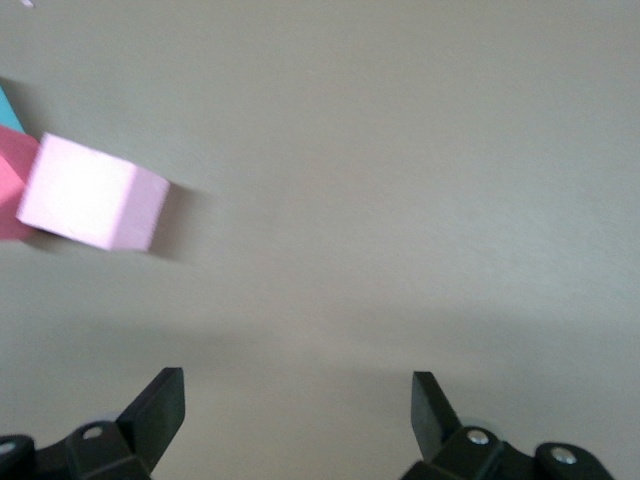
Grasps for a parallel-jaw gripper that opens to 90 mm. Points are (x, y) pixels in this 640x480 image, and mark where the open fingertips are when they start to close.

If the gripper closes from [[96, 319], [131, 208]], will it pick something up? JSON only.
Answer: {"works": false, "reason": "finger_hits_object"}

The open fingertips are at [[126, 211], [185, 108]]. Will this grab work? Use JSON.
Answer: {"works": false, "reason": "finger_hits_object"}

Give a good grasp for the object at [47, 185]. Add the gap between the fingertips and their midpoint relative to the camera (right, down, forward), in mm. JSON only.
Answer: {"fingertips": [[83, 249], [114, 145]], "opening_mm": 79, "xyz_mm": [-164, -34, 282]}

